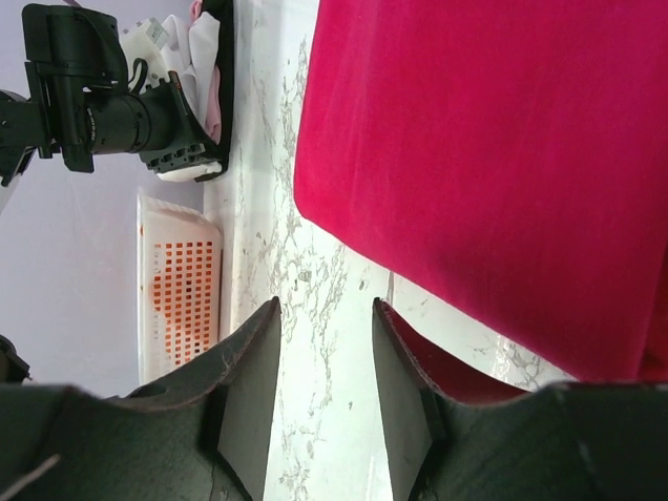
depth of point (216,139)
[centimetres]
50.5cm
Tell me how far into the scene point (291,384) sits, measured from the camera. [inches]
13.8in
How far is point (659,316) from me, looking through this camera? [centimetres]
9.7cm
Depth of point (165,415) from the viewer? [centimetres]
4.5cm
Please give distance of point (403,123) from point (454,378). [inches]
4.3in
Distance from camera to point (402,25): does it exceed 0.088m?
yes
